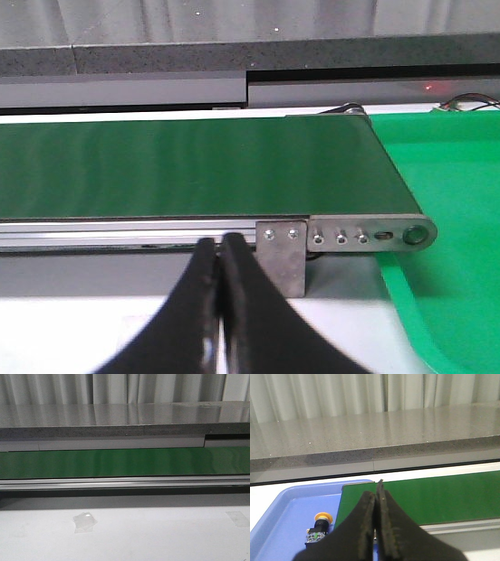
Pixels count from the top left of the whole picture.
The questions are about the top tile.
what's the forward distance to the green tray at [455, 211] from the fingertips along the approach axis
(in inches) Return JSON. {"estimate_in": 9.9}
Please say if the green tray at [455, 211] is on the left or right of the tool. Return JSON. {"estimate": "right"}
